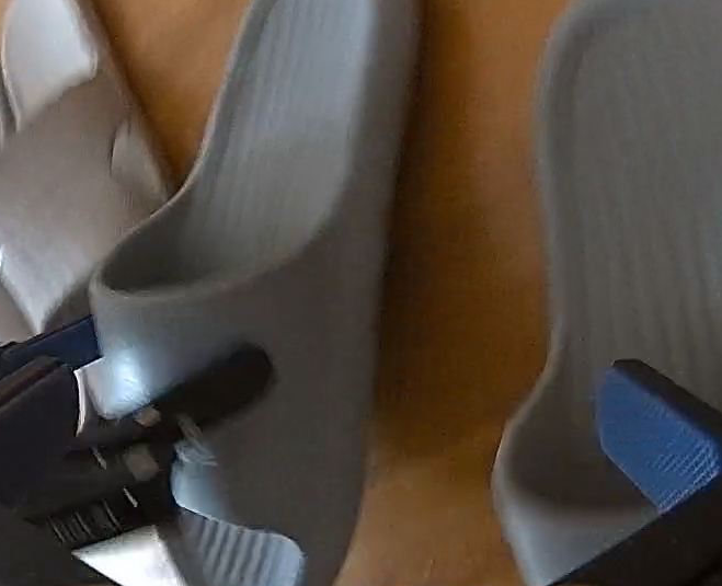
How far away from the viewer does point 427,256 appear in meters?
0.330

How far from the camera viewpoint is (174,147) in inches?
16.64

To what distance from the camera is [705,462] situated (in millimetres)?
98

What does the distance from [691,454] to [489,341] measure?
21.1 centimetres

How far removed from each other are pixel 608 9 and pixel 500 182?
0.079 m

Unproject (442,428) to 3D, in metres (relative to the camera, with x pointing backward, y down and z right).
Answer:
(-0.326, 0.055, 0.033)

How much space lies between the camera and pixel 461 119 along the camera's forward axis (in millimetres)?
319

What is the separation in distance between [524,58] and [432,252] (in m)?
0.085

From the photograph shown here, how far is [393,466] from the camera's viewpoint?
13.41 inches

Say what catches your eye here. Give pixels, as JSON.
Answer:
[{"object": "mate", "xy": [688, 188]}]

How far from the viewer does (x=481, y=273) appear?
0.314 metres

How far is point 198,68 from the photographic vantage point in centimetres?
41.1

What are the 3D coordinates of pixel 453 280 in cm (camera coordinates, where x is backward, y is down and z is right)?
(-32.2, -0.5, 3.6)

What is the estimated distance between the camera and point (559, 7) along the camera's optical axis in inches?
11.48
